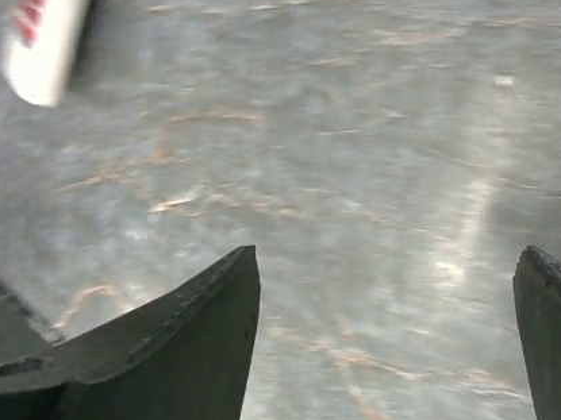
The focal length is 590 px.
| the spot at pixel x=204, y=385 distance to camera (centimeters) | 11.0 |
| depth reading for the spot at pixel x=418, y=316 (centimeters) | 21.8 |
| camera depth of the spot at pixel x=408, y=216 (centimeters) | 21.7 |
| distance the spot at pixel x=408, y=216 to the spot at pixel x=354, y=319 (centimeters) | 5.0 |
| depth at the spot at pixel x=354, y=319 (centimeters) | 23.7 |
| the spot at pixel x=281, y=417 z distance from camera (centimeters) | 26.8 |
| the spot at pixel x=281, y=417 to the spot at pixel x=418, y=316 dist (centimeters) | 8.9 |
